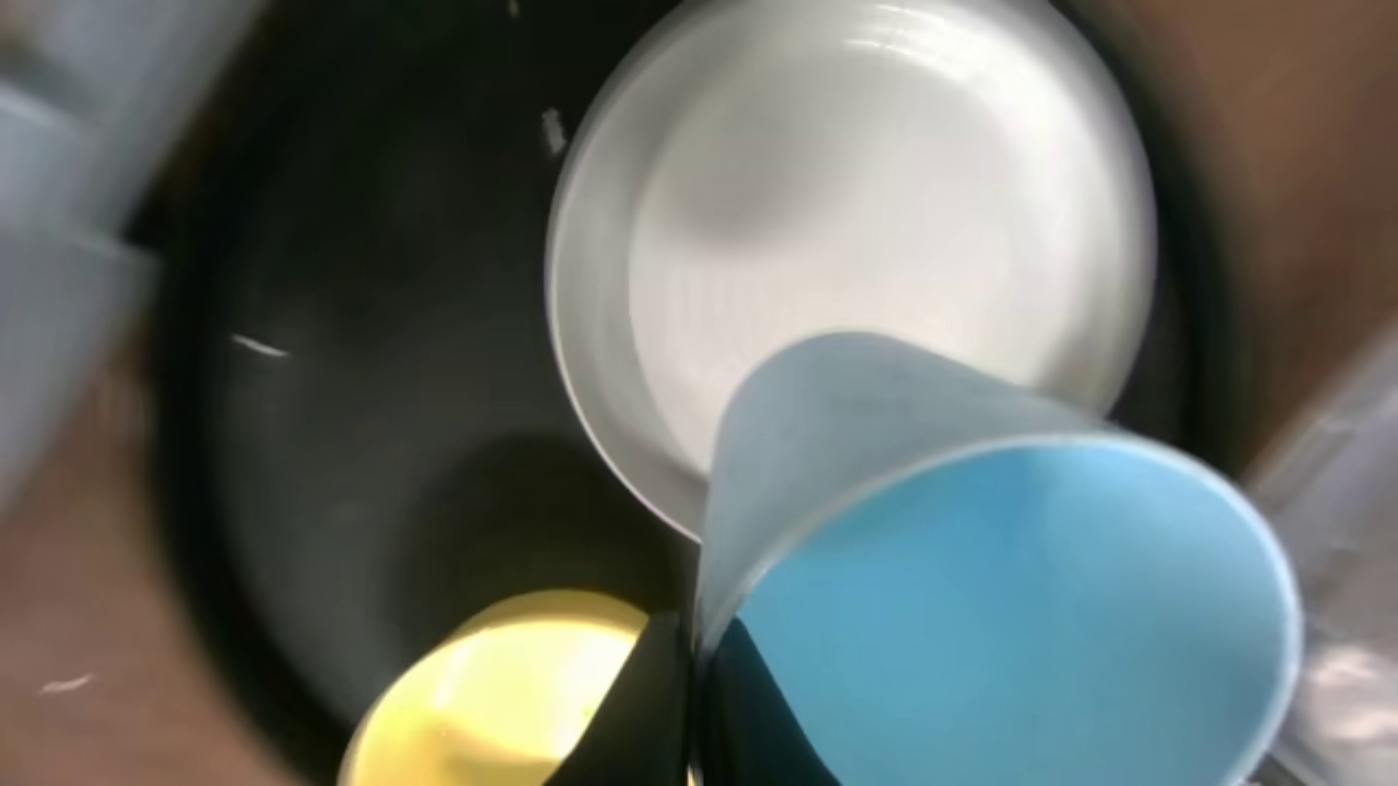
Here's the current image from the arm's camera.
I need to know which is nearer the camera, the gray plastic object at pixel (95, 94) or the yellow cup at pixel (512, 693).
Pretty sure it's the gray plastic object.
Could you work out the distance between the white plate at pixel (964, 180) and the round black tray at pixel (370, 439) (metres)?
Estimated: 0.222 metres.
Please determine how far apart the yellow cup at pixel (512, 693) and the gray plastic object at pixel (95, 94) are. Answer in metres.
About 0.215 metres apart.
